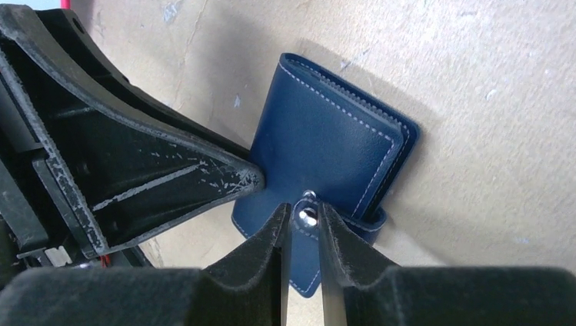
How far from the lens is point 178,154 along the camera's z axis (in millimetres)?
159

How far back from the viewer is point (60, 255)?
0.139 m

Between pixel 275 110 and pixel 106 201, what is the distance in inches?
3.37

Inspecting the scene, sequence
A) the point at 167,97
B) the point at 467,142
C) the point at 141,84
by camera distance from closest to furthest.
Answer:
the point at 467,142, the point at 167,97, the point at 141,84

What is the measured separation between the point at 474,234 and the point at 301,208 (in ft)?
0.245

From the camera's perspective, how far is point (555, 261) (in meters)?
0.110

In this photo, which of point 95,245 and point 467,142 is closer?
point 467,142

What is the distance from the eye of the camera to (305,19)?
0.528 ft

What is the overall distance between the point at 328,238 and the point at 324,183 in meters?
0.058

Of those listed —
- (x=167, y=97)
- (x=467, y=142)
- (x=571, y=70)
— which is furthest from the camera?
(x=167, y=97)

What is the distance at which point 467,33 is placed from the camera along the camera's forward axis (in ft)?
0.380

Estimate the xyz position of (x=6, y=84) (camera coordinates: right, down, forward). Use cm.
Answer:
(-10.0, -2.8, 12.5)

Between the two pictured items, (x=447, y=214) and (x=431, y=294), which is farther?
(x=447, y=214)

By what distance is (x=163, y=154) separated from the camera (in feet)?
0.514

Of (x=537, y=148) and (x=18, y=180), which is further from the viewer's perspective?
(x=18, y=180)

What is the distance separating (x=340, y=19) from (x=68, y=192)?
0.134 meters

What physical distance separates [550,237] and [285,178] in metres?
0.113

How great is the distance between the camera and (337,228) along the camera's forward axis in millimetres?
107

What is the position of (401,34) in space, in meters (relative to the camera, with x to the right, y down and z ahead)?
(0.045, -0.051, 0.132)

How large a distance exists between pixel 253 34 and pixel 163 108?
0.205 ft

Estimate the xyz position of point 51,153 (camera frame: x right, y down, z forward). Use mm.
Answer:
(-89, -4, 130)

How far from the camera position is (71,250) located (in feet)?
0.468

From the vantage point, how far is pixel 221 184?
17.0 cm
